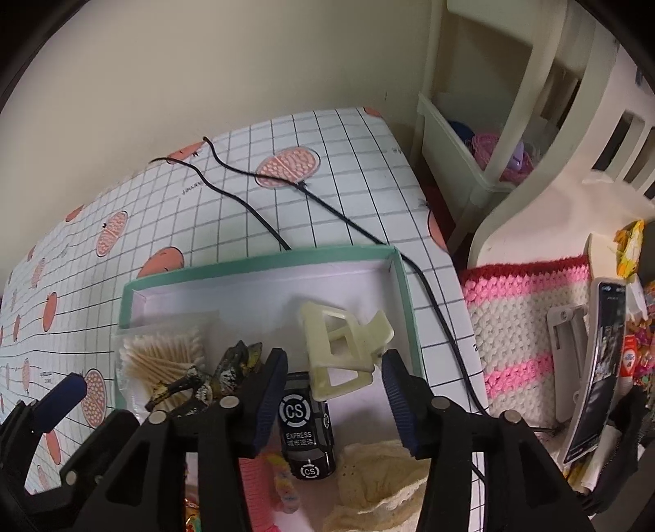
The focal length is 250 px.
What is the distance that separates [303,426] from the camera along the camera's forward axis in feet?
0.402

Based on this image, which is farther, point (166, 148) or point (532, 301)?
point (166, 148)

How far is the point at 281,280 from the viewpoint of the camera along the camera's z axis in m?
0.182

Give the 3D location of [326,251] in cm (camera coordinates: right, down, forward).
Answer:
(-0.3, -2.4, 16.2)

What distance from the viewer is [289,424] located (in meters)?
0.123

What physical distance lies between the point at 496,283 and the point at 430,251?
0.062 metres

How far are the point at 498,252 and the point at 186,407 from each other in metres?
0.245

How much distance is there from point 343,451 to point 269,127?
13.58 inches

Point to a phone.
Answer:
[602, 368]

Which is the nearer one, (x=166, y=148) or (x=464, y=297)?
(x=464, y=297)

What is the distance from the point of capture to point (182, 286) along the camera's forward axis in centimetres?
18.0

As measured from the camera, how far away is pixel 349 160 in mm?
235

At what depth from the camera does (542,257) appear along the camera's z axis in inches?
6.82

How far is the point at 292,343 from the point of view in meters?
0.168

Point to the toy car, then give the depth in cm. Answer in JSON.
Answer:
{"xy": [307, 429], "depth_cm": 12.2}

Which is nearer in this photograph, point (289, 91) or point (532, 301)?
point (532, 301)

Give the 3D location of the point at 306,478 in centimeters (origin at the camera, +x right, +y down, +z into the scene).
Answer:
(-1.5, 11.5, 12.1)

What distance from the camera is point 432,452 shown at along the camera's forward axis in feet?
0.206

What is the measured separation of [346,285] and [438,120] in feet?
0.855
